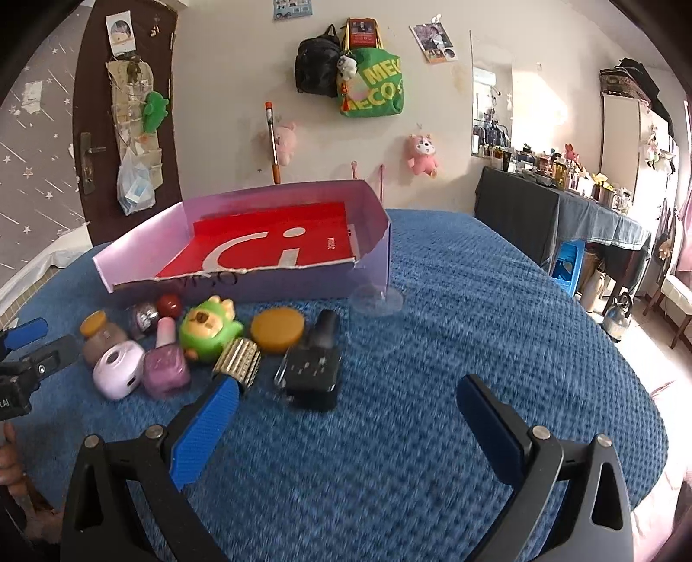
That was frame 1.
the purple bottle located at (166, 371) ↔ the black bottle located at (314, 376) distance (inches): 3.9
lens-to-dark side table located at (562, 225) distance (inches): 32.6
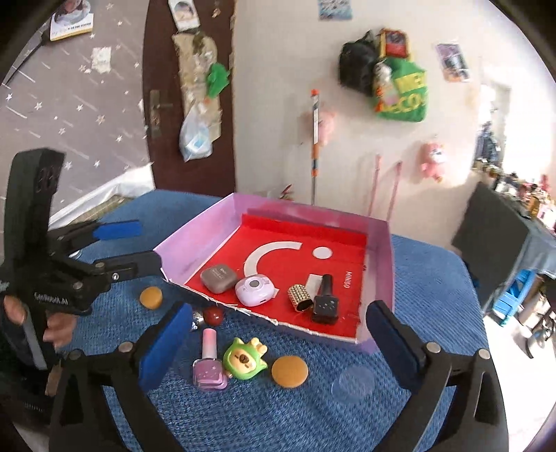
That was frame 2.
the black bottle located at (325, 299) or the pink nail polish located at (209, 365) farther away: black bottle
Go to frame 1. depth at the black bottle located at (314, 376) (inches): 5.5
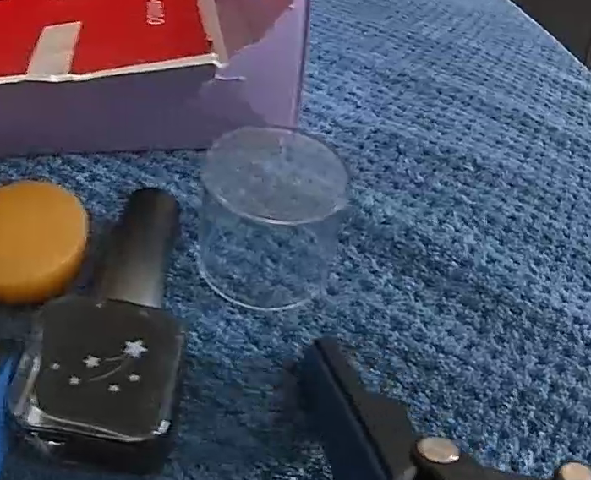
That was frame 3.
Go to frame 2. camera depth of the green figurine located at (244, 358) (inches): 7.5
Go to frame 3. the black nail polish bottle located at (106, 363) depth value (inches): 4.0
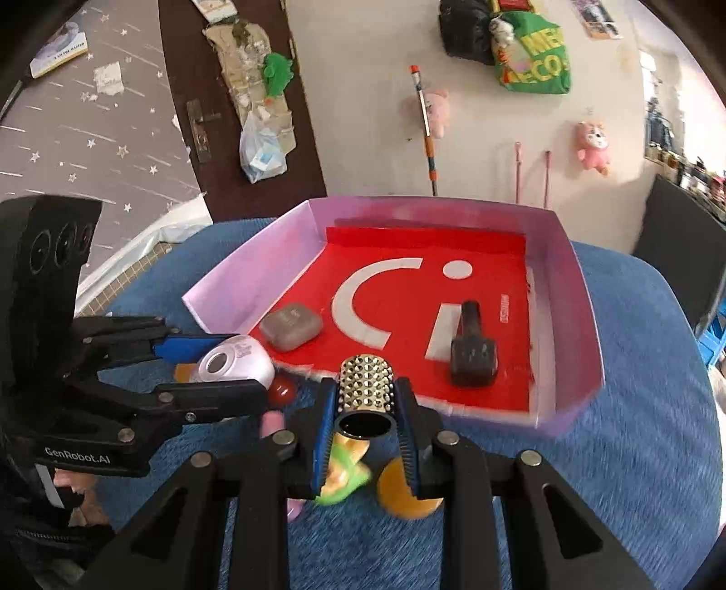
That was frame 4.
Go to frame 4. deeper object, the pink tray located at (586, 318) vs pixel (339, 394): pink tray located at (586, 318)
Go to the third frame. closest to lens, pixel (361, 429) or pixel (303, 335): pixel (361, 429)
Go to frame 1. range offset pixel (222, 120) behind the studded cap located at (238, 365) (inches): 37.6
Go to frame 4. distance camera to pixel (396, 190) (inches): 54.0
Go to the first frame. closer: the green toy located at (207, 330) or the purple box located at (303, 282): green toy
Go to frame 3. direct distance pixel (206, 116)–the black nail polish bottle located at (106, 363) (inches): 3.7
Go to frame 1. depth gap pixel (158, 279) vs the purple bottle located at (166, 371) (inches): 2.4
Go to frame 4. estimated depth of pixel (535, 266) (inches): 10.3
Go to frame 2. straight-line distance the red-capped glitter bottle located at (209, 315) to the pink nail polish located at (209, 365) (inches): 2.7
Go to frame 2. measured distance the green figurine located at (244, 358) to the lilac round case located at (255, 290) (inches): 3.9
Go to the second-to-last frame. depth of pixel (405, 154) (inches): 7.6
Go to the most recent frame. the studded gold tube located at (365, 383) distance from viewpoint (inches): 4.4
